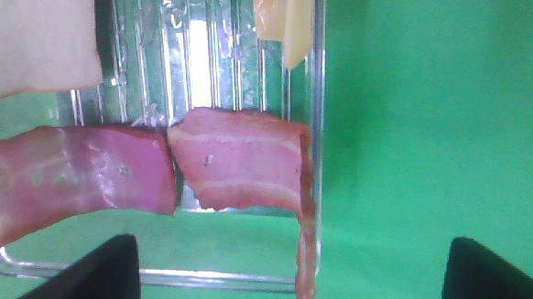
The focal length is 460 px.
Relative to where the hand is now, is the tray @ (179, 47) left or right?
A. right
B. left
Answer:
B
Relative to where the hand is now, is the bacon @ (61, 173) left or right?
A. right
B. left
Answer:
B
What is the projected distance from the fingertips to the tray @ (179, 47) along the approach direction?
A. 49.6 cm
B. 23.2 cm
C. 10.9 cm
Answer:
C
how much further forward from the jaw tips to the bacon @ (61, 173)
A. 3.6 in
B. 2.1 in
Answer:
A
